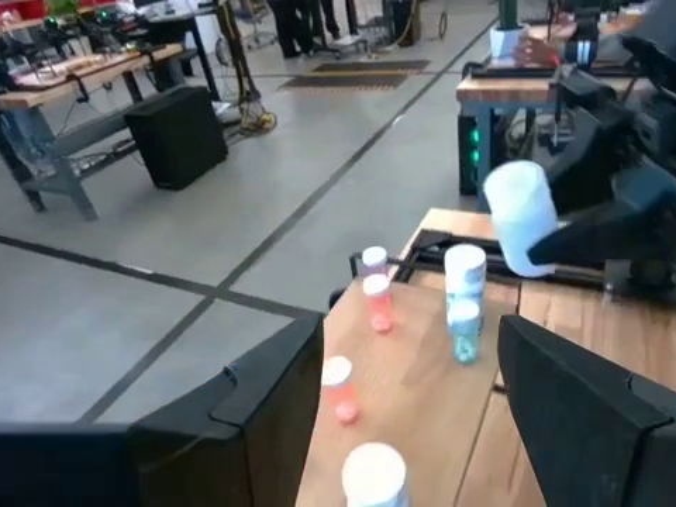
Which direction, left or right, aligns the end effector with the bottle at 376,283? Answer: left
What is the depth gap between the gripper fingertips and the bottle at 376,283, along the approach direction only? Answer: 33 cm
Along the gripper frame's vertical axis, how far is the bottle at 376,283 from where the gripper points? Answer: down by 13 cm
